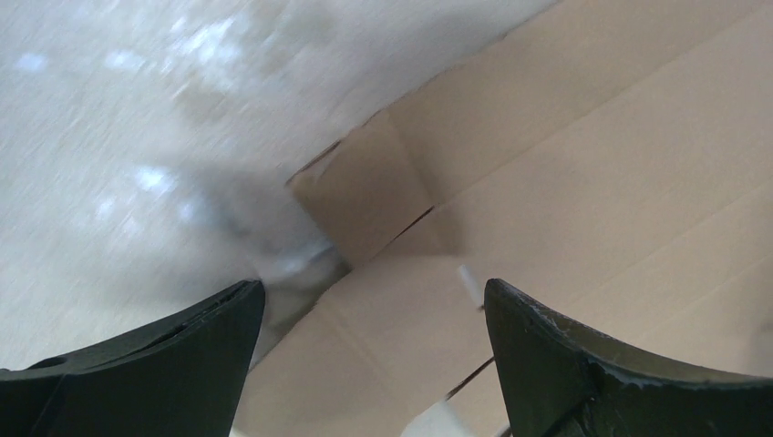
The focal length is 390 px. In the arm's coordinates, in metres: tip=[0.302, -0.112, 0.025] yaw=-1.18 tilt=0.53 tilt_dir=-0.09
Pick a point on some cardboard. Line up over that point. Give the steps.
Cardboard: pixel (564, 182)
Going straight down, the gripper lands at: (364, 272)
Error right in the image ~ 0.088 m
Error up in the image ~ 0.033 m
Image right, in the arm's axes = (cos(yaw), sin(yaw)) = (cos(-1.18), sin(-1.18)) = (0.381, -0.925)
Image up, in the arm's axes = (-sin(yaw), cos(yaw)) = (0.925, 0.381)
Move = error right * image right + error up * image up = 0.088 * (0.381, -0.925) + 0.033 * (0.925, 0.381) = (0.064, -0.069) m
New position = tip + move = (0.302, -0.112) + (0.064, -0.069) = (0.366, -0.181) m
Distance to move = sqrt(0.064**2 + (-0.069)**2) = 0.094 m
Already lined up (within 0.02 m)? 0.094 >= 0.02, so no
